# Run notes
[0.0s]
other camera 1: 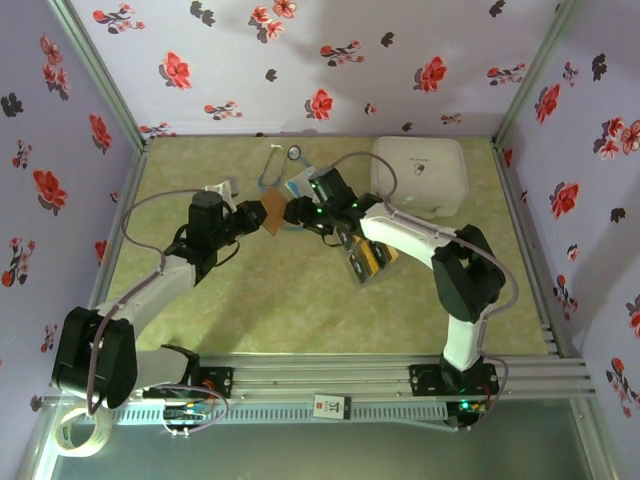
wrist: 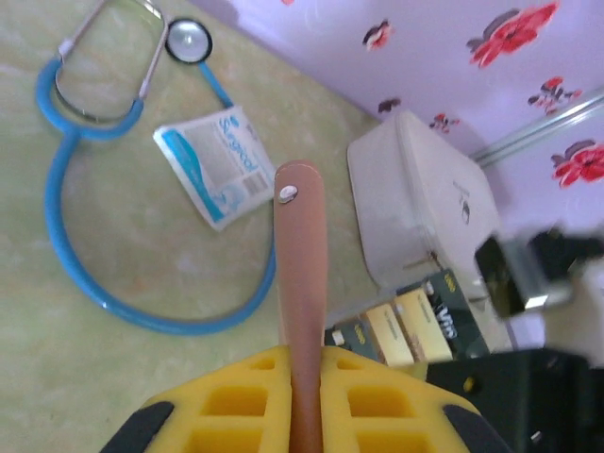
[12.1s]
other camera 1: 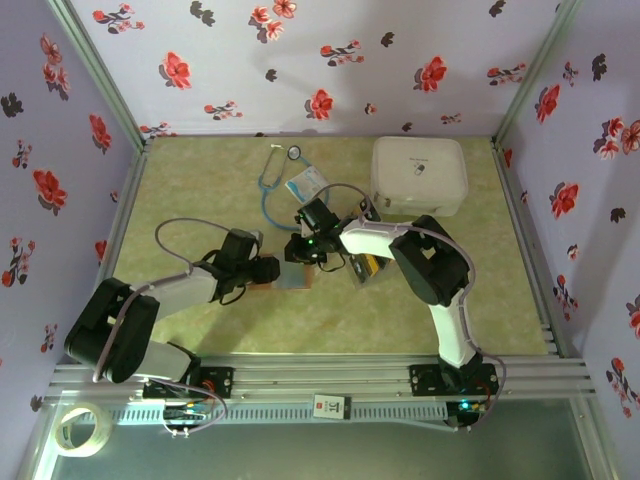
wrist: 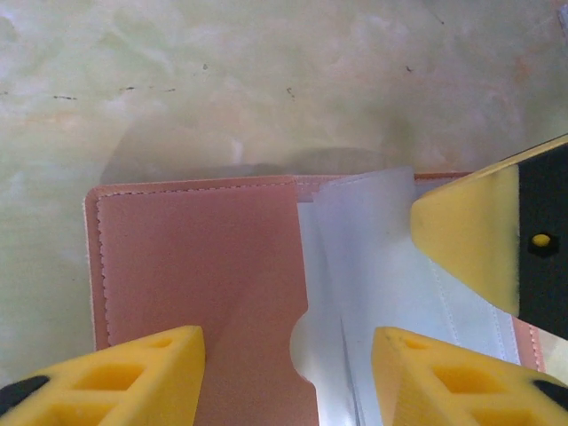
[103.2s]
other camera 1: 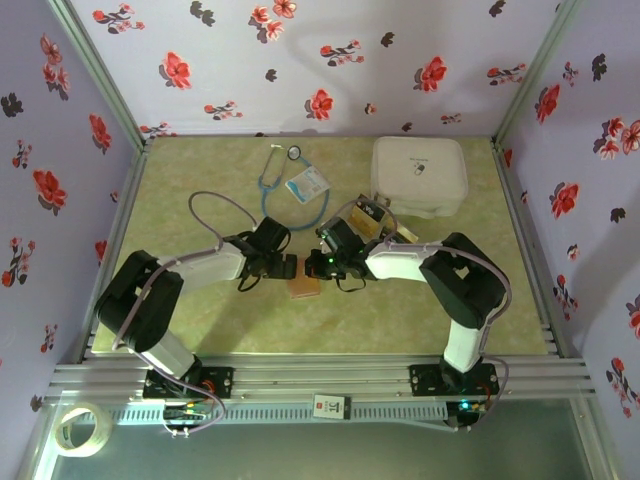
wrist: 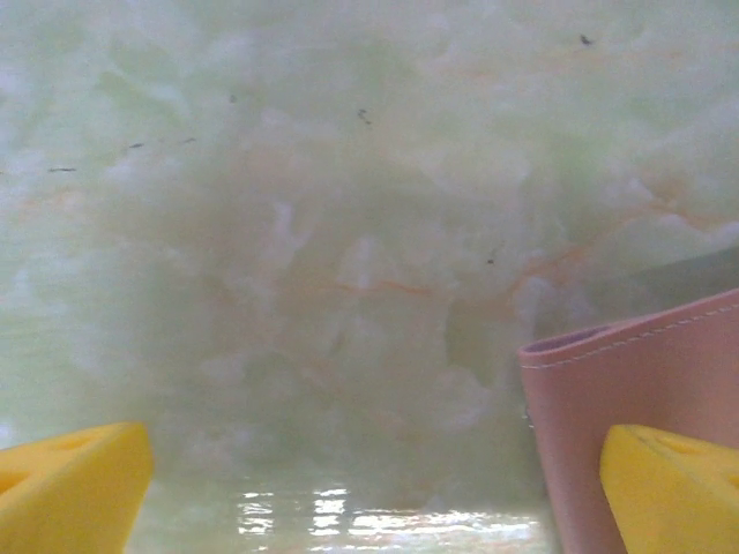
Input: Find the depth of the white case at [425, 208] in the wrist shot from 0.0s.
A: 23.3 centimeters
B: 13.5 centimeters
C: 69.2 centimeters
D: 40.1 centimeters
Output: D
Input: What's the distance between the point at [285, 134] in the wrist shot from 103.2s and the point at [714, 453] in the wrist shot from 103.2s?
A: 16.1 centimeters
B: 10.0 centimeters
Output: B
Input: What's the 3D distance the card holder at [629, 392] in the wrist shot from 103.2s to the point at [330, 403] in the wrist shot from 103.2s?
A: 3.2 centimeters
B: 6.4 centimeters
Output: B
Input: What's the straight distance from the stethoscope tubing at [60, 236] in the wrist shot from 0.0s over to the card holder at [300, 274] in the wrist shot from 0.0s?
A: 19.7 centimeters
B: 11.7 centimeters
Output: A
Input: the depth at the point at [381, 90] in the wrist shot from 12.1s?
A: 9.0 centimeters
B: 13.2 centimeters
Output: B
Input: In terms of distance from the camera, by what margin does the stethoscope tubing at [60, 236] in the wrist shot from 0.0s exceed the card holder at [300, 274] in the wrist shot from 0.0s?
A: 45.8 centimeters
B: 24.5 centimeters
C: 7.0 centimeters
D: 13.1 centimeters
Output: D
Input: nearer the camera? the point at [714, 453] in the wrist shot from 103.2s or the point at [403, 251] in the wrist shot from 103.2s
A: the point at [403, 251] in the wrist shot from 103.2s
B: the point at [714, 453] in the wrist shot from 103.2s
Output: B
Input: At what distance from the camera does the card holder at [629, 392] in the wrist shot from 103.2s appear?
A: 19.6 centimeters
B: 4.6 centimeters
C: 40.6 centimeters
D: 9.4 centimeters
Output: D
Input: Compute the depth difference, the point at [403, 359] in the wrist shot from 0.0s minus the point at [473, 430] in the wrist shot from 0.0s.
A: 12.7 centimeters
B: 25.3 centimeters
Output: B
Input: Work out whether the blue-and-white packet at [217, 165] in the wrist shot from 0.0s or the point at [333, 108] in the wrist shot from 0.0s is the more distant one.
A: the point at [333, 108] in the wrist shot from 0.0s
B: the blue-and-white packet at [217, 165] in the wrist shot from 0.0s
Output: A
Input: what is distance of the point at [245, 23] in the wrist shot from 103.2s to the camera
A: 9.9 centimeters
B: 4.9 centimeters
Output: A
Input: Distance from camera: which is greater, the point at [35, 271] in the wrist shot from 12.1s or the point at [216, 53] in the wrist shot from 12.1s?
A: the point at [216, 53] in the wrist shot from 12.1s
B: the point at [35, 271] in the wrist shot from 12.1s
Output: A
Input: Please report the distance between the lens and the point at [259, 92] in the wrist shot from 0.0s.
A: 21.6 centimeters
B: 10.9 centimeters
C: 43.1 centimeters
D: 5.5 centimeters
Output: C
